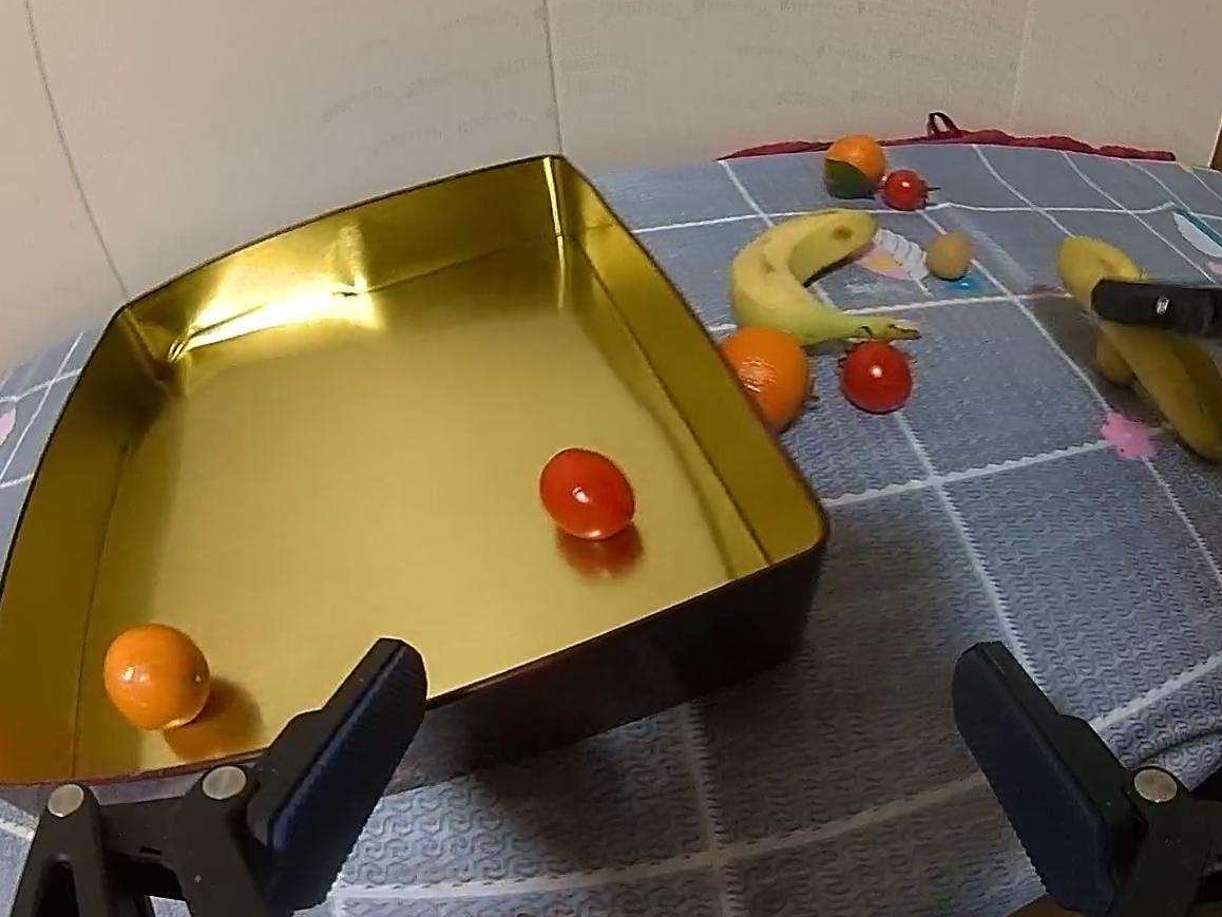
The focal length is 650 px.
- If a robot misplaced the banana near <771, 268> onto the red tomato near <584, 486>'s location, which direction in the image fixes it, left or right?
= right
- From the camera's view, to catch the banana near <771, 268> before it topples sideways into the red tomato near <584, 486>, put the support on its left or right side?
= left
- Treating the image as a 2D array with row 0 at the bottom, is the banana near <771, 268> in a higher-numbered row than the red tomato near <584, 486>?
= yes
